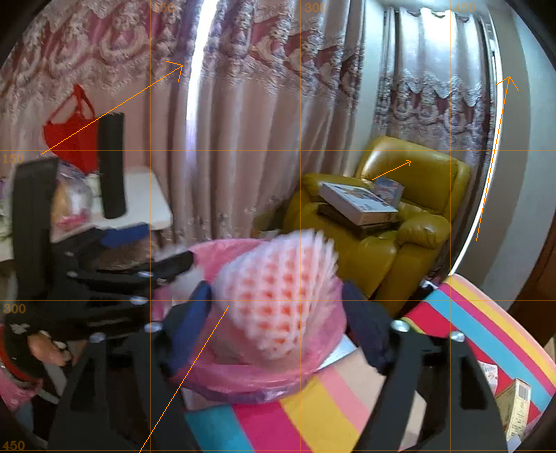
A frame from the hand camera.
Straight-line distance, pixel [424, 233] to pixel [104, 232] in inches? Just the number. 38.5
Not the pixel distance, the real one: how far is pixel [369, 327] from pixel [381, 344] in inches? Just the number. 0.5
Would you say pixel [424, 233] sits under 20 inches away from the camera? no
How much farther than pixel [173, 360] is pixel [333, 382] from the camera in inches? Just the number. 4.4
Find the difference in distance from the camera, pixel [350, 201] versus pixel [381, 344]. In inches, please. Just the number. 34.4
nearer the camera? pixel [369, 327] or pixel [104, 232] pixel [369, 327]
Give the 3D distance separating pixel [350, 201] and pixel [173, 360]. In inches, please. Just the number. 38.3
